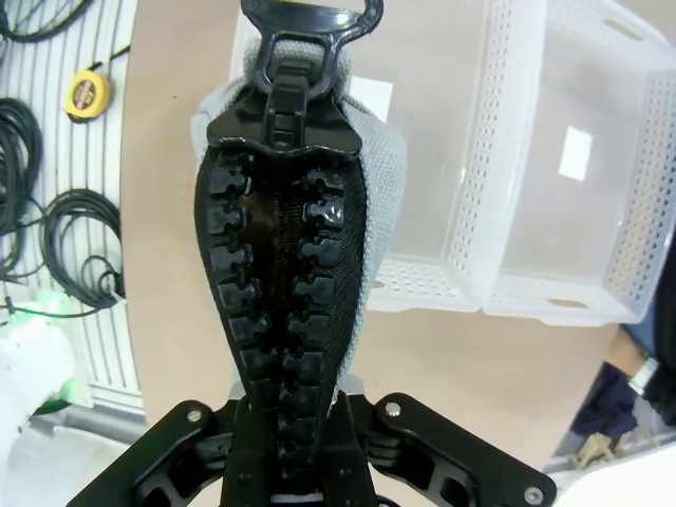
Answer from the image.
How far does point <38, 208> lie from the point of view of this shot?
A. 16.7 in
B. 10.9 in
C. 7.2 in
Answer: A
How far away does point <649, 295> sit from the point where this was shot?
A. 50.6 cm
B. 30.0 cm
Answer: B
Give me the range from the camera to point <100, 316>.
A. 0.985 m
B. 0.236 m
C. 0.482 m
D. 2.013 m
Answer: C
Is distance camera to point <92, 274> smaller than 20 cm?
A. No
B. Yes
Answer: A
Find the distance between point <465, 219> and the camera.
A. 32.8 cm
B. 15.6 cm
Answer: A
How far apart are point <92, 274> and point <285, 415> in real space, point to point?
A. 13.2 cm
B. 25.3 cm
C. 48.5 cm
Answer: C
